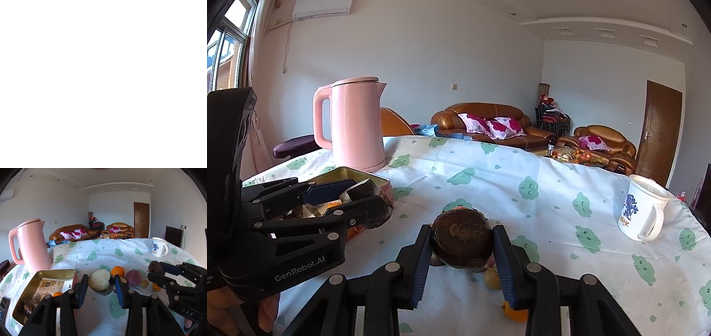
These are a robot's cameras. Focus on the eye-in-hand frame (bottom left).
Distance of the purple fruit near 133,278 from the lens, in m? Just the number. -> 0.183
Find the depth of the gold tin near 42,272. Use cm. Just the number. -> 21.4
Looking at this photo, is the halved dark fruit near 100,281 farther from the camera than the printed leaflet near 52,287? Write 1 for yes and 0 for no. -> 0
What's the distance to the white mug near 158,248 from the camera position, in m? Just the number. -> 0.347
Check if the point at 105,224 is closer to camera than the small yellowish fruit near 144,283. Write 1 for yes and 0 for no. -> 0
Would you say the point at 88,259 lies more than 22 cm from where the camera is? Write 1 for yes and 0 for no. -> 1
